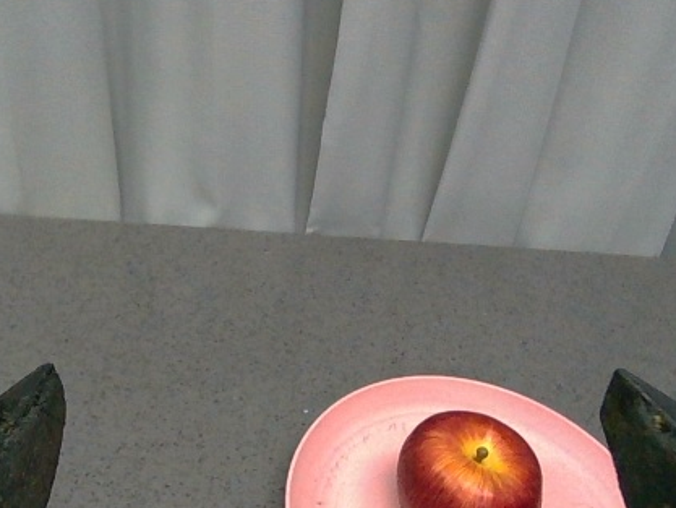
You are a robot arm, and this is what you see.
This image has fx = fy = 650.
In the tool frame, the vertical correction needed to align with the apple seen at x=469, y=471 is 20.0 cm down.
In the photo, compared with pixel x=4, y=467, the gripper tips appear higher.
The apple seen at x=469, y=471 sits 27.9 cm from the gripper's fingertips.
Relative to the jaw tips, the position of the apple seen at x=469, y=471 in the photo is lower.
